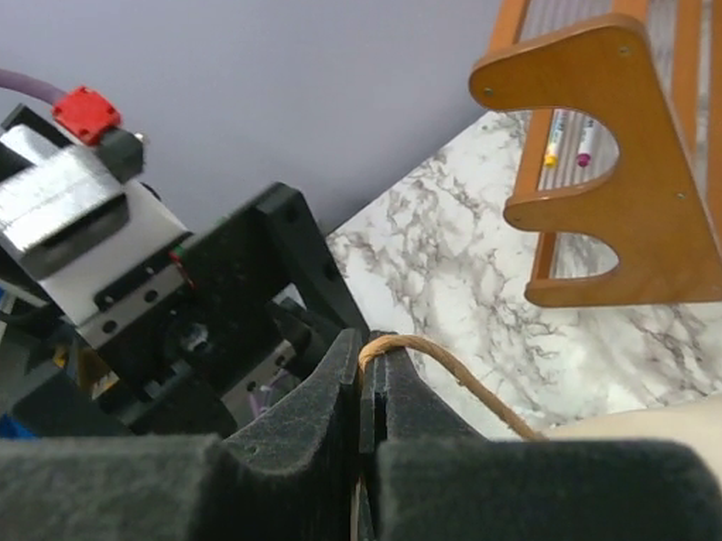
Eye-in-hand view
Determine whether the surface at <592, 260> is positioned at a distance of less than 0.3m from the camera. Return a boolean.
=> False
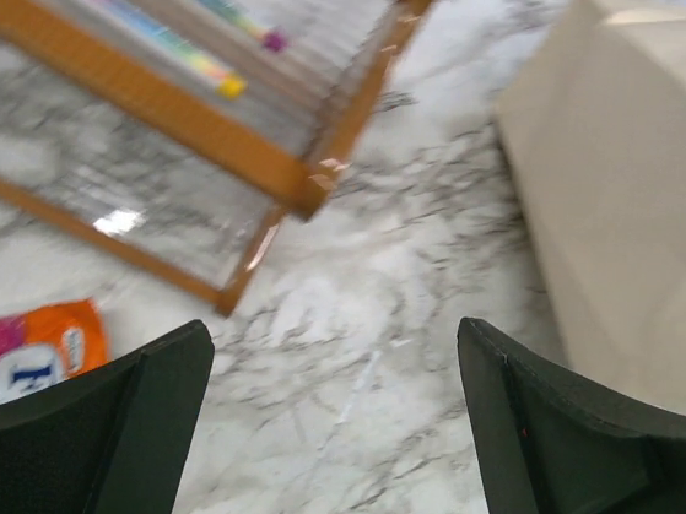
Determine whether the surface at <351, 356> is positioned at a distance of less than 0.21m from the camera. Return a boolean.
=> False
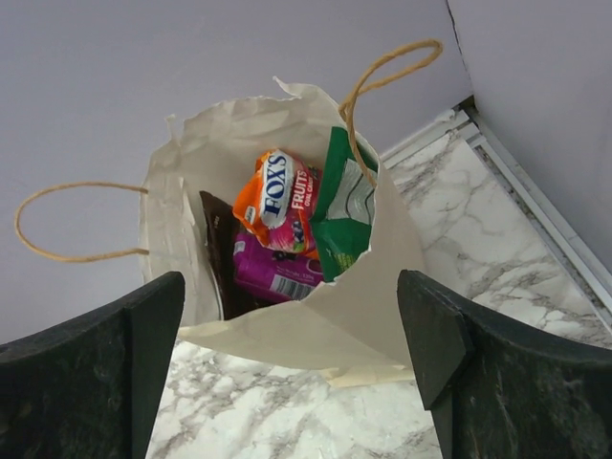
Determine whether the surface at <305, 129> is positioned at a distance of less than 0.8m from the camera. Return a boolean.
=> True
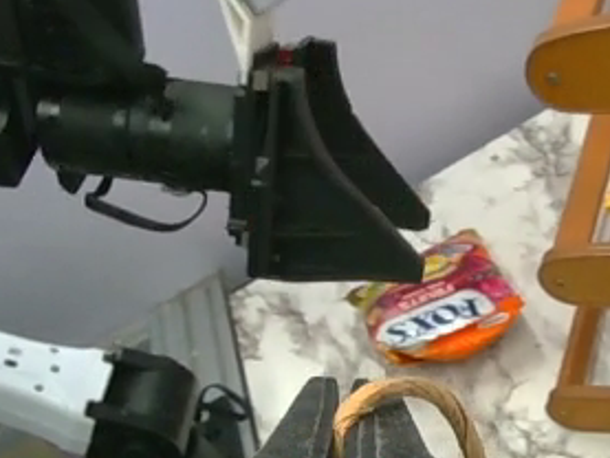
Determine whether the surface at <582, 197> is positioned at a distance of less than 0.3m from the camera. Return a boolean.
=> False
